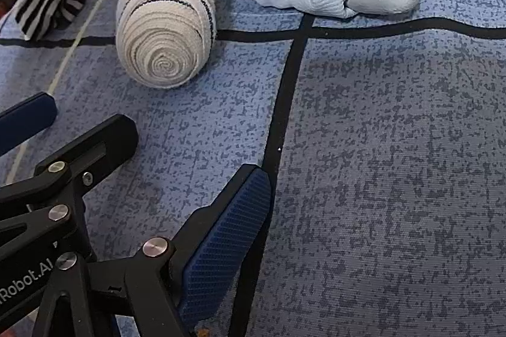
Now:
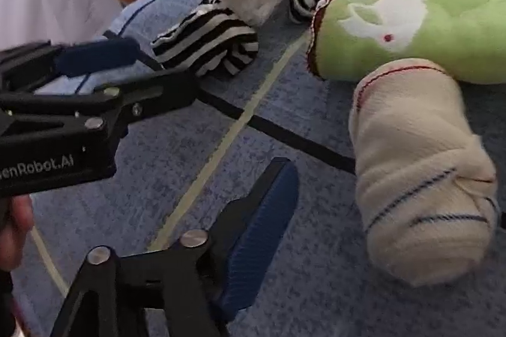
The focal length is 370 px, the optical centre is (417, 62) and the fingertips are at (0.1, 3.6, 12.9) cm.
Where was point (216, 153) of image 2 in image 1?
[57, 73]
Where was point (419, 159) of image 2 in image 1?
out of view
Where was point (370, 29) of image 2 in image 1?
out of view
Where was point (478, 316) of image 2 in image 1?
[216, 110]
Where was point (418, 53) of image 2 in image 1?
out of view
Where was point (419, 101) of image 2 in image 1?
out of view
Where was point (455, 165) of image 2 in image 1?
out of view
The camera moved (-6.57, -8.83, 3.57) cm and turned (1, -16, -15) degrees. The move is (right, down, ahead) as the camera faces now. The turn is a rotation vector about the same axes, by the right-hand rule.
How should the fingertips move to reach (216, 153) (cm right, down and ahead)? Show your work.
Same point in image 1: (57, 73)
Lens distortion: too large to triangulate
Estimated depth ≈ 16.3 cm
Right of the camera ≈ -10.1 cm
Down from the camera ≈ 4.6 cm
Offset = (right, down, depth) - fingertips = (-10.1, 4.6, 16.3) - (0.1, 3.6, 12.9) = (-10.2, 1.0, 3.4) cm
Between the fingers? no
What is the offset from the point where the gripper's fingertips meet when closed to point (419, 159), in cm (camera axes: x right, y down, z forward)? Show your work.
Same point in image 1: out of view, so can't triangulate
Estimated depth ≈ 11.1 cm
Right of the camera = (x - centre x) * depth / focal length = (419 - 417) * 11.1 / 370 = 0.1 cm
Down from the camera = (y - centre y) * depth / focal length = (159 - 62) * 11.1 / 370 = 2.9 cm
Offset = (right, down, depth) - fingertips = (0.1, 2.9, 11.1) - (0.1, 3.6, 12.9) = (0.0, -0.7, -1.8) cm
Between the fingers? maybe
